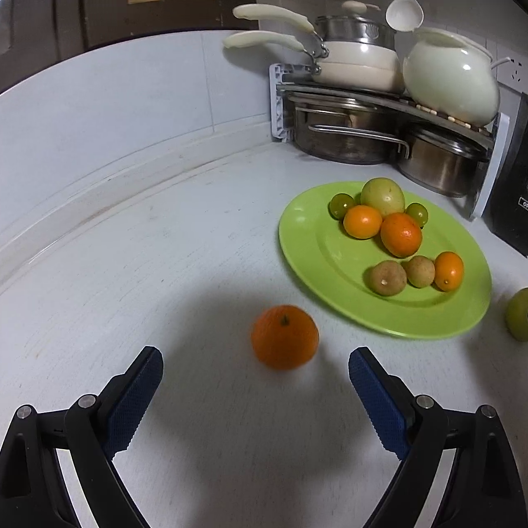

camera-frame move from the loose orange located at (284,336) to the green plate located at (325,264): 40mm to the right, 43mm up and 63mm forward
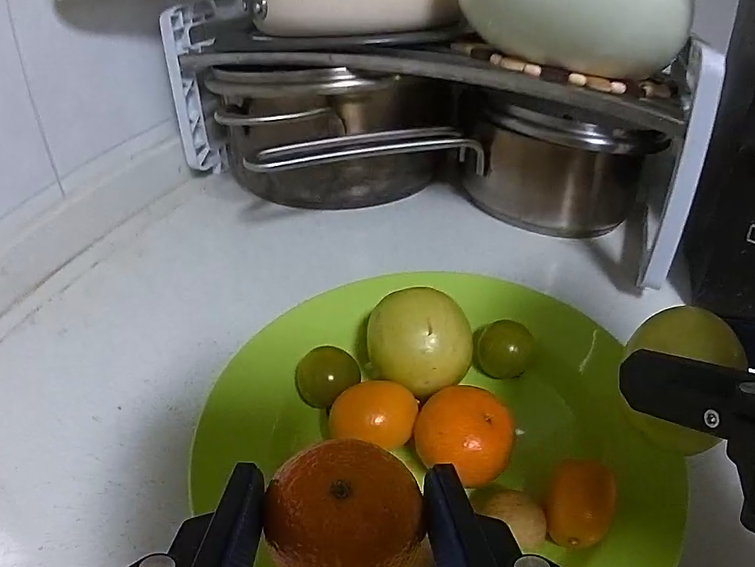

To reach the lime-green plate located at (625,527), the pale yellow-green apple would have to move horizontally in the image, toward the right.
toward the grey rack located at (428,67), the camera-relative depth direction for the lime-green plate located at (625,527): farther
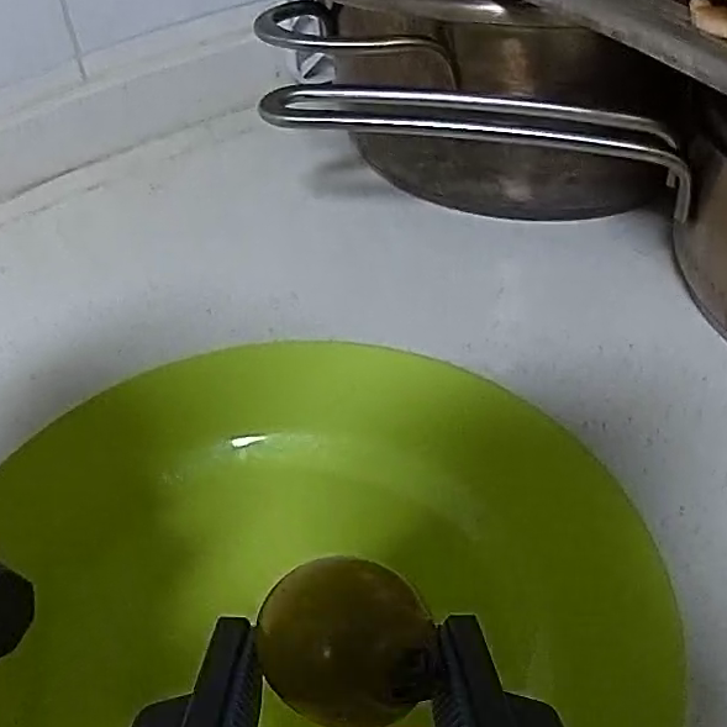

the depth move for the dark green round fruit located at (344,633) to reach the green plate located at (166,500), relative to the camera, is farther
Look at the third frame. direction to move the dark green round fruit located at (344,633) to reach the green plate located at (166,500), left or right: left
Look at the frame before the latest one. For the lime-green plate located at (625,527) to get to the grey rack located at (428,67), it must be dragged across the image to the left.
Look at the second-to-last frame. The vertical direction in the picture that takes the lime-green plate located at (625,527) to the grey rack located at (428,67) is up.
